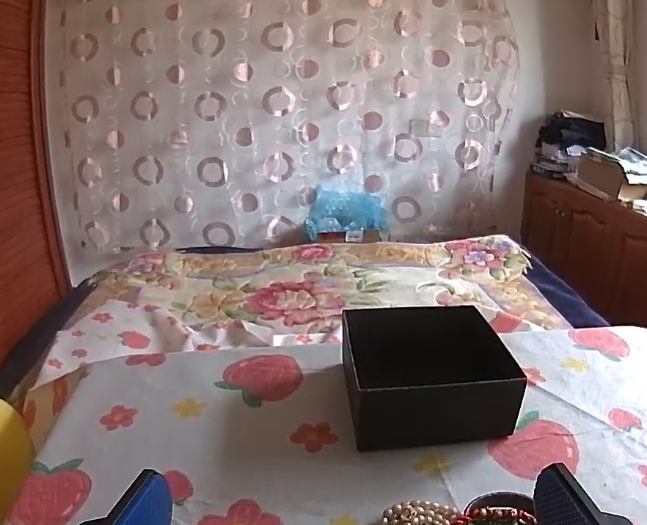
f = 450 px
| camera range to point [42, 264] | 1.135 m |
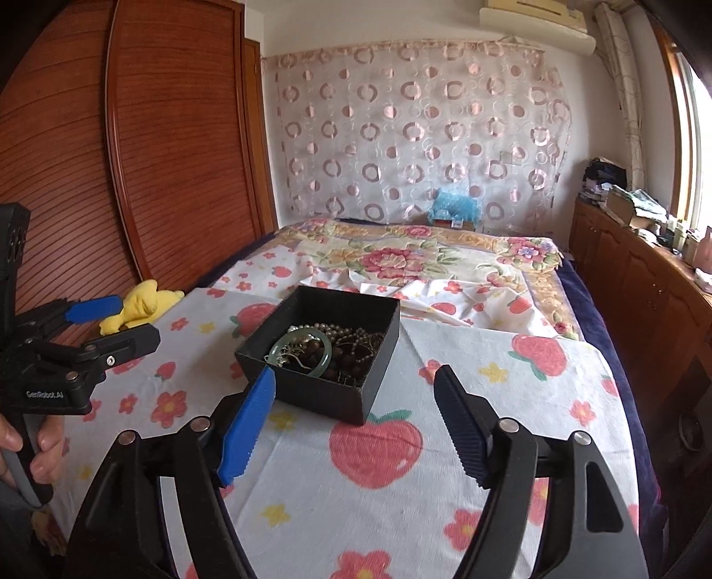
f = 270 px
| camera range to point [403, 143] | 1.730 m |
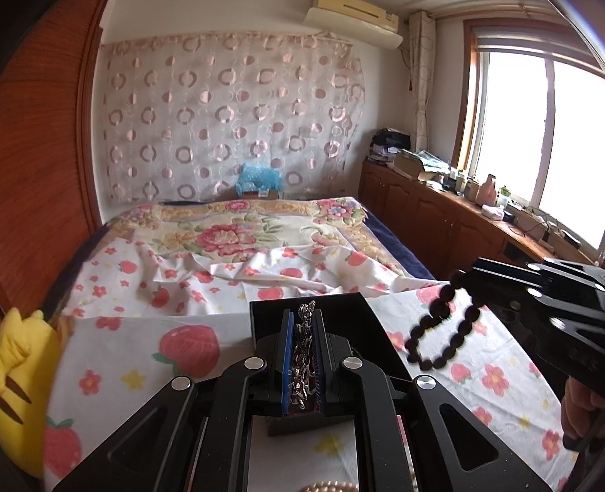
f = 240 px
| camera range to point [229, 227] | 1.095 m |
